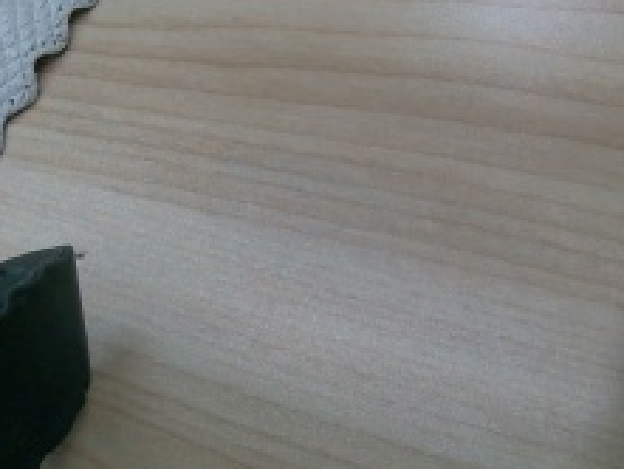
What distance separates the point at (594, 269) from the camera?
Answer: approx. 102 millimeters
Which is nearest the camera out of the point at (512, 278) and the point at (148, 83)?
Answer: the point at (512, 278)
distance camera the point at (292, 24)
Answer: approx. 129 millimeters
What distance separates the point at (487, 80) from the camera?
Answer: approx. 120 millimeters
